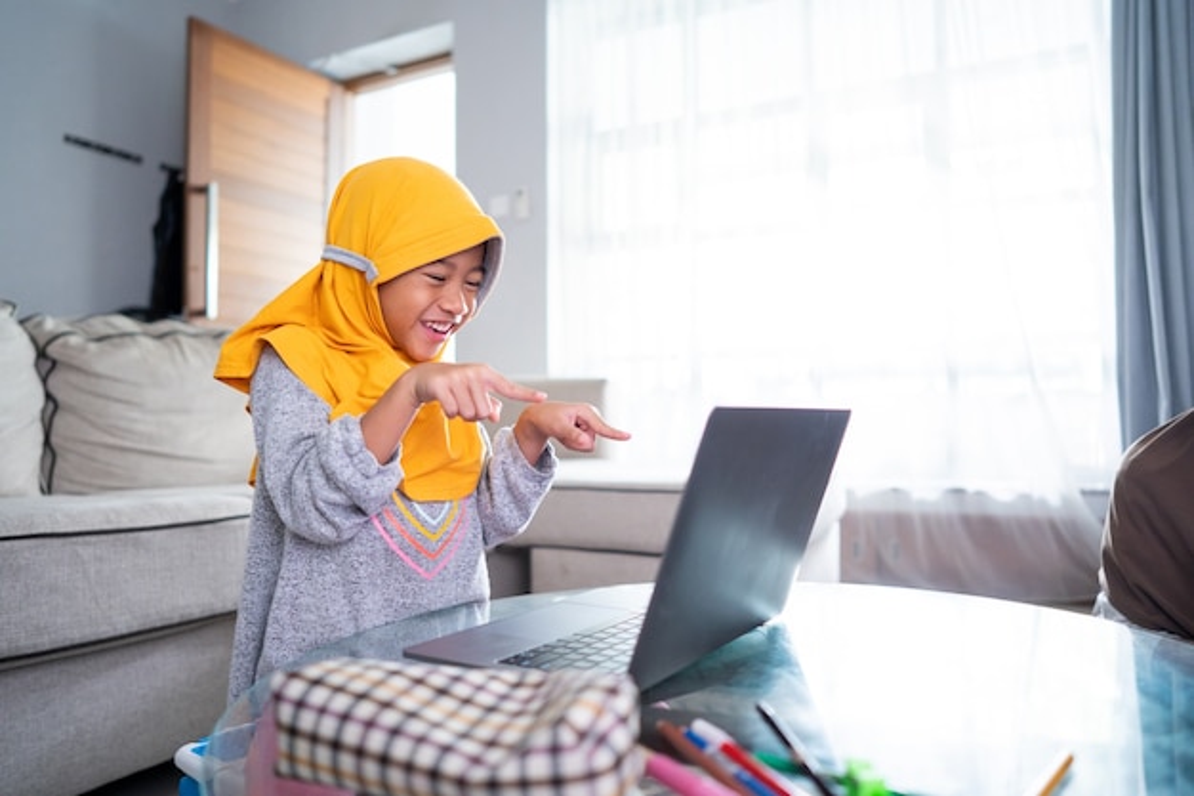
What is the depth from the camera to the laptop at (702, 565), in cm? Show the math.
Edges: (407, 654), (849, 412)
Physical span parallel to the image plane ≈ 34.7 cm
Span in the image = √((849 − 407)² + (654 − 412)²) = 504 px
Focal length ≈ 810 px
Distance from the camera = focal length × physical span ÷ span in the image = 810 × 34.7 ÷ 504 = 55.8 cm
